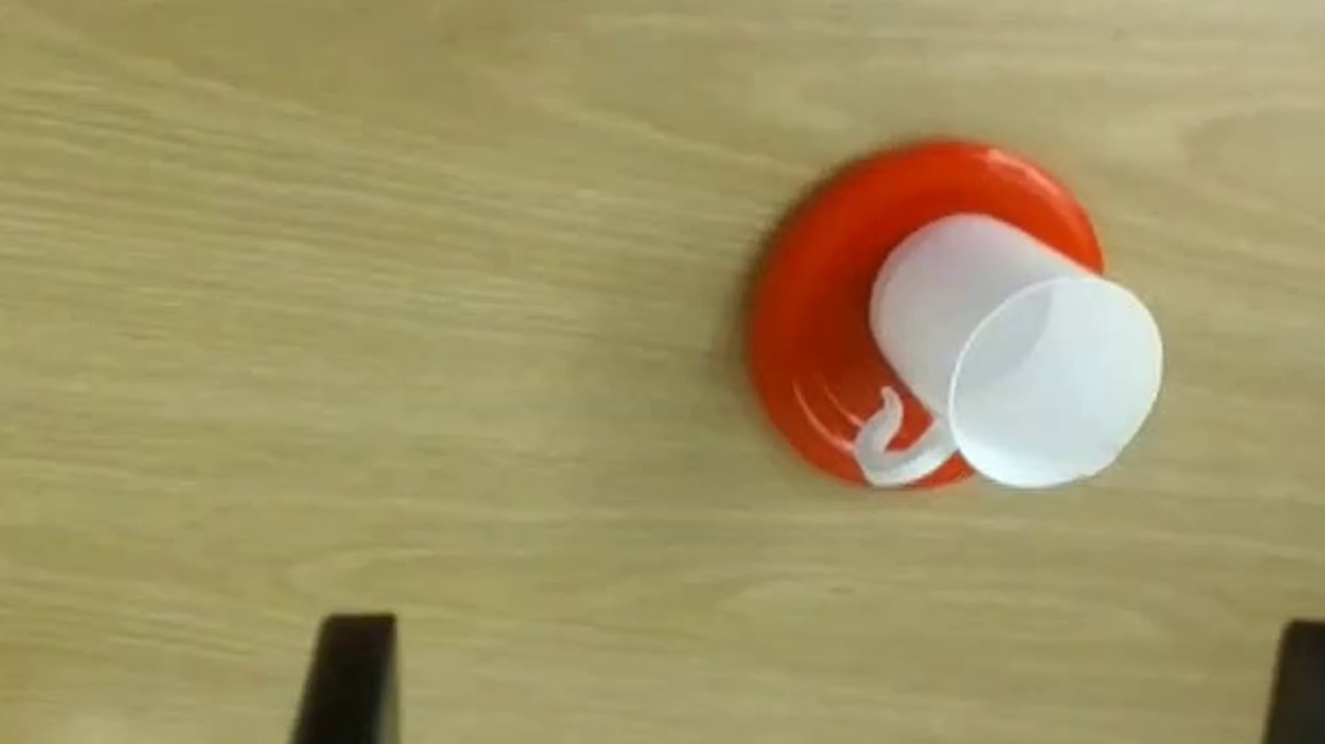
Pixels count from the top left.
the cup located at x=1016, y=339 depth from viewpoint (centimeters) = 52.3
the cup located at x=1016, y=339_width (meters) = 0.071
